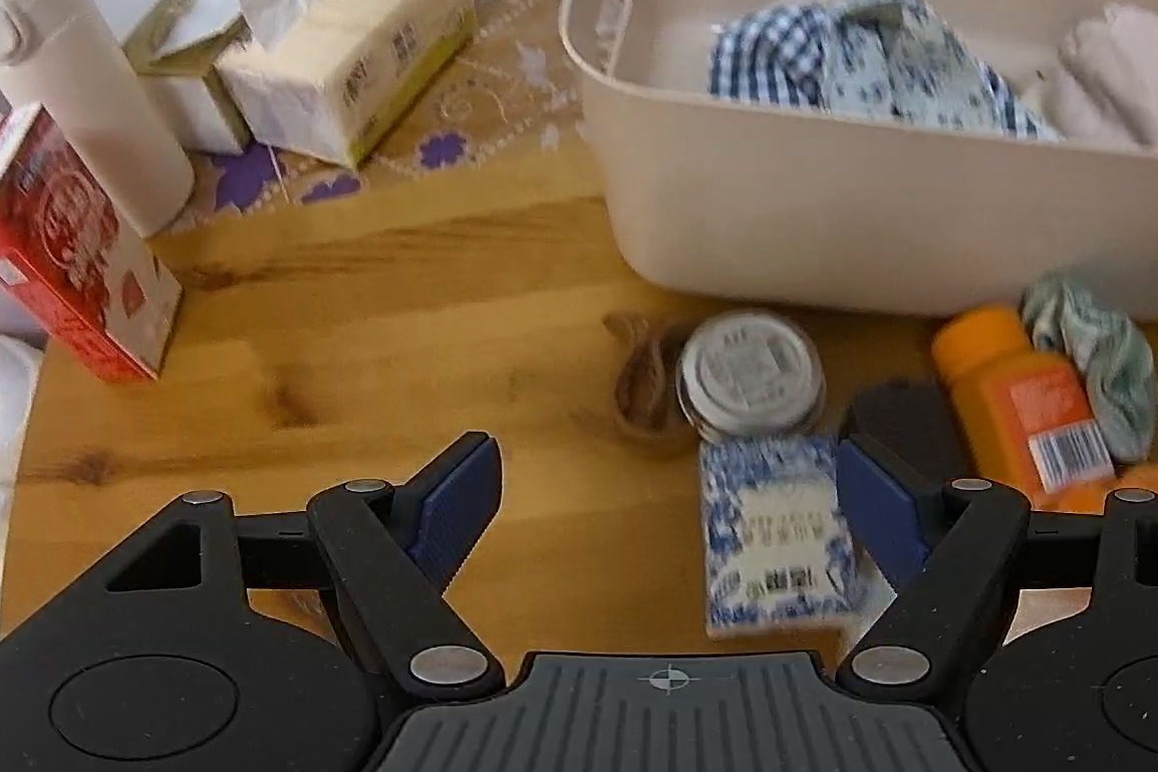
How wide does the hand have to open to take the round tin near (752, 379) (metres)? Around 0.050 m
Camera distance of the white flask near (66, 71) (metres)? Around 0.255 m
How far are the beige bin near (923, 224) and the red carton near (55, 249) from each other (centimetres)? Around 32.3 cm
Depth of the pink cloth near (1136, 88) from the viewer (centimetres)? Around 24.4 cm
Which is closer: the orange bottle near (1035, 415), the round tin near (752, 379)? The orange bottle
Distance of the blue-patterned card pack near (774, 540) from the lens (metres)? Around 0.225 m
